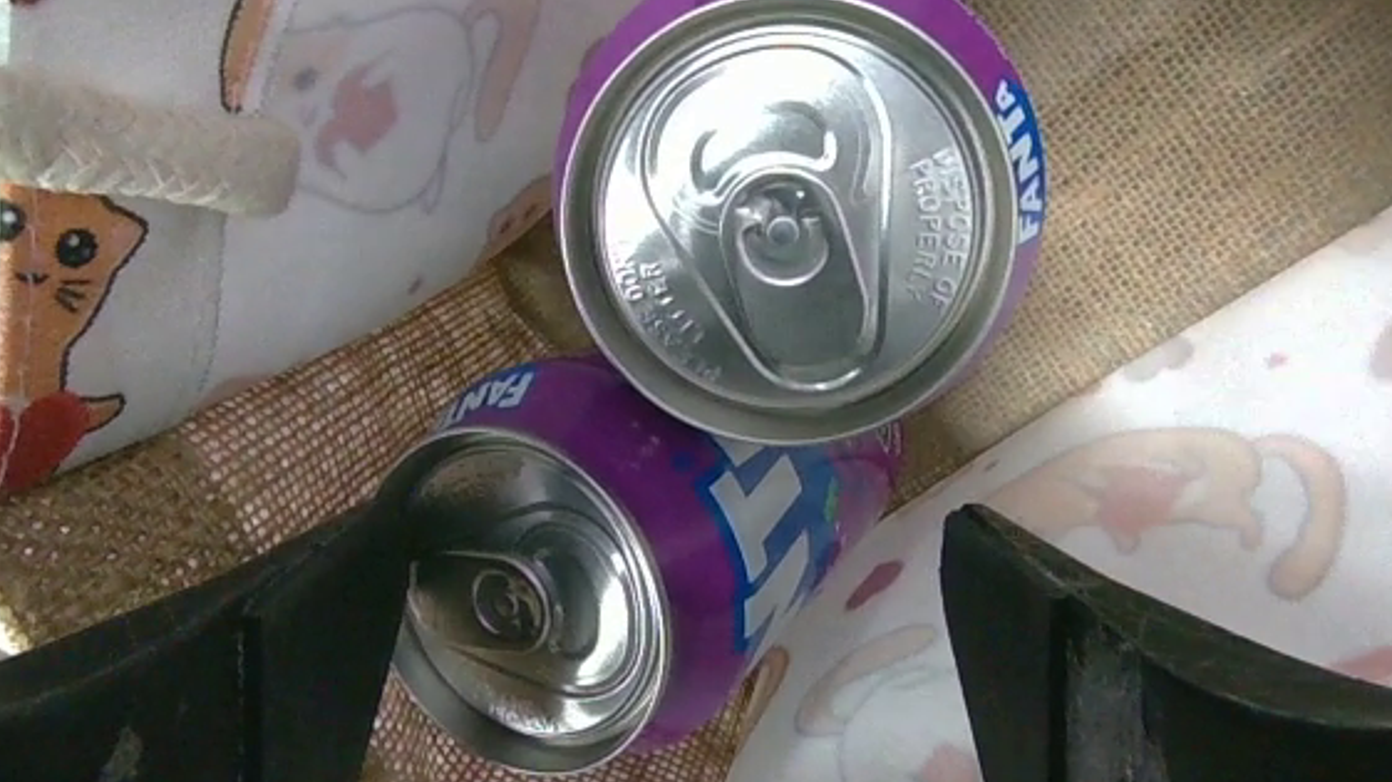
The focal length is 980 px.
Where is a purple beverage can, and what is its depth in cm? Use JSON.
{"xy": [802, 182], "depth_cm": 11.0}
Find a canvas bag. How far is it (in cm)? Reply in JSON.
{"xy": [1231, 3], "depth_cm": 19.2}
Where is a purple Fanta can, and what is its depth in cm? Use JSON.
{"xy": [614, 557], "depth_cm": 13.1}
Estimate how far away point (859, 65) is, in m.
0.104
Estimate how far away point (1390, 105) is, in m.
0.193
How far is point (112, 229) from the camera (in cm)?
10.0
